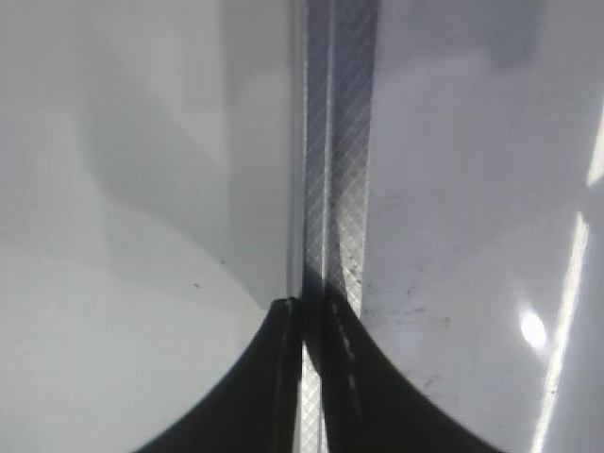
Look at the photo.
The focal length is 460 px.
which one is more distant pixel column 560, row 219 or pixel column 112, row 24
a. pixel column 560, row 219
b. pixel column 112, row 24
a
Not the pixel distance, the real one: how far is pixel column 112, row 24 from pixel column 503, row 193?
a. 196 mm
b. 102 mm
b
Camera-wise, pixel column 503, row 193 or pixel column 149, row 26, which is closer?
a. pixel column 503, row 193
b. pixel column 149, row 26
b
